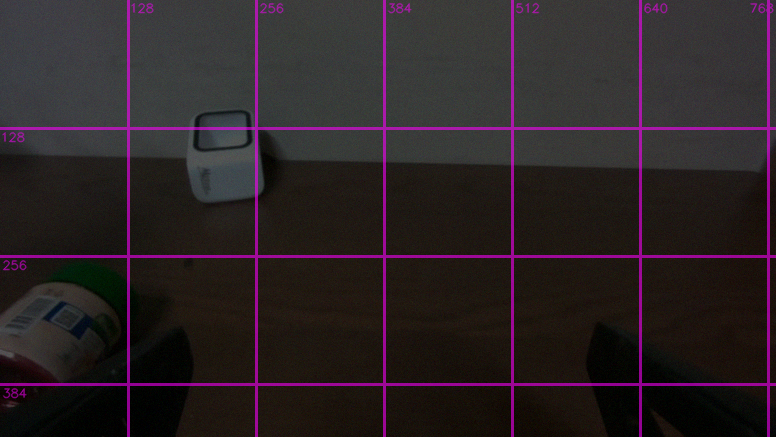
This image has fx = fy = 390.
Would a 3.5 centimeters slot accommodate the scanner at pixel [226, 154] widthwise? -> no
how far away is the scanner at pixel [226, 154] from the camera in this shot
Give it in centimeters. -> 47.5 centimeters
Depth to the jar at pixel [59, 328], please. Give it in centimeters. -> 24.2 centimeters
